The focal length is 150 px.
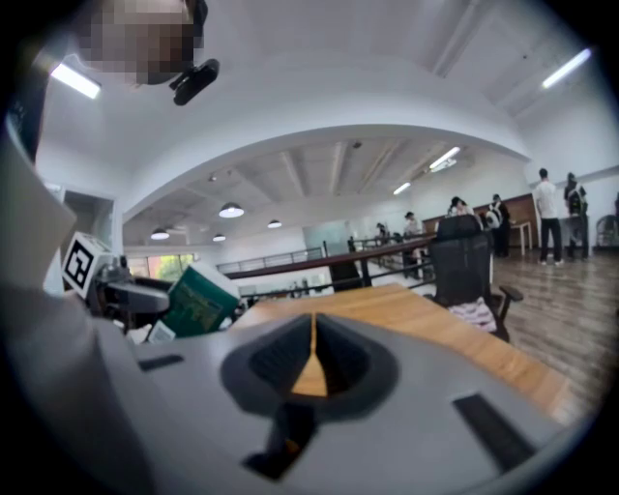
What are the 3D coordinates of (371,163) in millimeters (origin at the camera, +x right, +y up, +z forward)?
(2031, 2715, 4478)

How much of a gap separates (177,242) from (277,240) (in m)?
4.19

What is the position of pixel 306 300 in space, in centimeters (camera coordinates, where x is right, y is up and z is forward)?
(-4.6, -38.8, 93.3)

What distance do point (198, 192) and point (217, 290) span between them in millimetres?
5573

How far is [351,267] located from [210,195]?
6.16 m

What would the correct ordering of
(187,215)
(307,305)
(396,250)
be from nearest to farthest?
(307,305) < (396,250) < (187,215)

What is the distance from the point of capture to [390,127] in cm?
115.9

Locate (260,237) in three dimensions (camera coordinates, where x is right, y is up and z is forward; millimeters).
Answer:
(-2356, 225, 6318)

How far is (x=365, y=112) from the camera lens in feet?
3.74

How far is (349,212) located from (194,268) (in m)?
6.30

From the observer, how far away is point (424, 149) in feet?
11.08

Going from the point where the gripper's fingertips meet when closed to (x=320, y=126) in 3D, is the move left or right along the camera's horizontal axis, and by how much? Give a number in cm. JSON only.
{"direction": "right", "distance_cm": 7.8}

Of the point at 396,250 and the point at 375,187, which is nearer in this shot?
the point at 396,250

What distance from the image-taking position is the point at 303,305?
85.6 cm

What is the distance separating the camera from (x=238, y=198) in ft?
17.81

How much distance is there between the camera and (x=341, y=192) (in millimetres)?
6240

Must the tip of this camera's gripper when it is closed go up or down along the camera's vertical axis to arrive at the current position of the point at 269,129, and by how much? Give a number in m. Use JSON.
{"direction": "up", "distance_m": 1.169}

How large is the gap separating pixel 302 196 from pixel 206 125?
16.890ft

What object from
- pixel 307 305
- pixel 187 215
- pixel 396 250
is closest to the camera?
pixel 307 305

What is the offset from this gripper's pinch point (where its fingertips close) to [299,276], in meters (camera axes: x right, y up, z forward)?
(-0.585, -1.445, 6.050)

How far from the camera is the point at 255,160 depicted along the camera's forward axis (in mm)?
3659

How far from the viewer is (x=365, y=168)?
478.4 centimetres

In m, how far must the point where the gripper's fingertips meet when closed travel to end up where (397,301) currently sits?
0.75

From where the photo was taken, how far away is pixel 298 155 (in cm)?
382.4

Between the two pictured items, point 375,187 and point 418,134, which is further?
point 375,187

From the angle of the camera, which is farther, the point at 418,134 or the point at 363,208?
the point at 363,208

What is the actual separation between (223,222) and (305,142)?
20.693 feet
